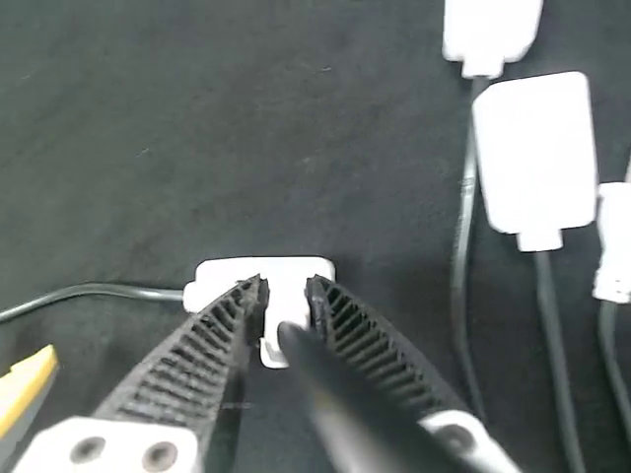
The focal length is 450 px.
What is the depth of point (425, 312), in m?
0.165
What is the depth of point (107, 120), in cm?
20.4
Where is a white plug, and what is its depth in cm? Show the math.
Pixel: (612, 285)
Edge pixels: (611, 183), (611, 301)
Size in the image = 301 - 183 = 118 px
Physical size ≈ 3.8 cm
Distance = focal length · physical size / size in the image = 450 · 3.8 / 118 = 14.5 cm
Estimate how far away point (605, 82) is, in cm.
15.6
